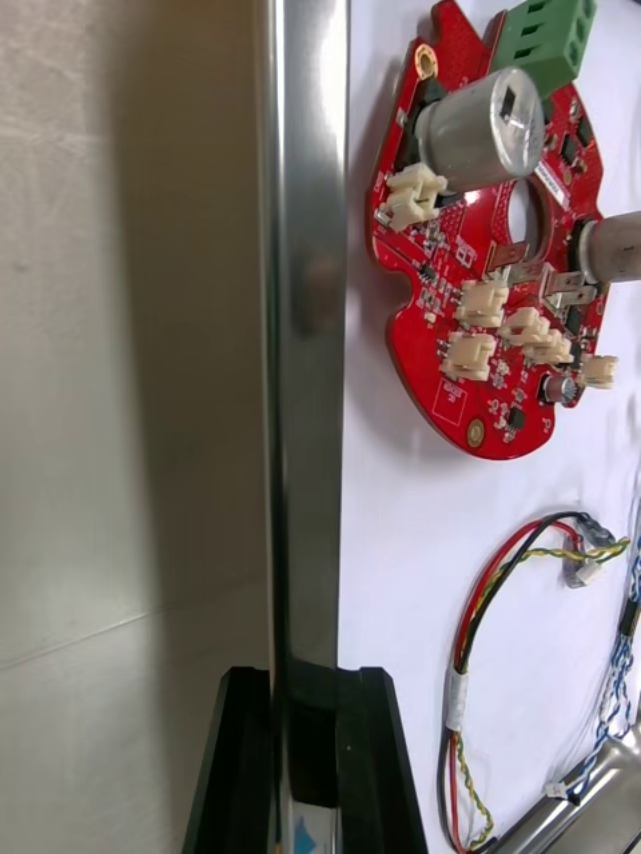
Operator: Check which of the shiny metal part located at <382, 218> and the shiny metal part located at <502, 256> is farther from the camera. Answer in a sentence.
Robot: Of the pair the shiny metal part located at <382, 218> and the shiny metal part located at <502, 256>, the one farther out is the shiny metal part located at <502, 256>.
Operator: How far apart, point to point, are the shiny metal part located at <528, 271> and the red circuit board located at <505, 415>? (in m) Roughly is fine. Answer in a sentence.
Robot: Going straight from the shiny metal part located at <528, 271> to the red circuit board located at <505, 415> covers 0.04 m.
